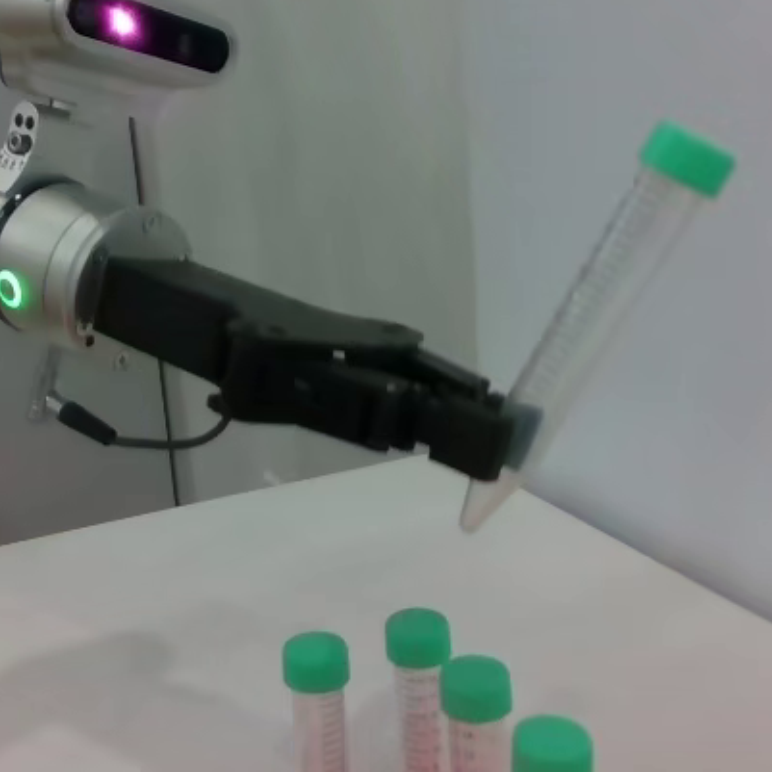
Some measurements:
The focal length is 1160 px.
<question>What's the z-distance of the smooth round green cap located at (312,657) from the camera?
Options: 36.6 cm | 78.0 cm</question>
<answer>36.6 cm</answer>
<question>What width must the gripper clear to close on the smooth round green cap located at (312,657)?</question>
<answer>2.0 cm</answer>
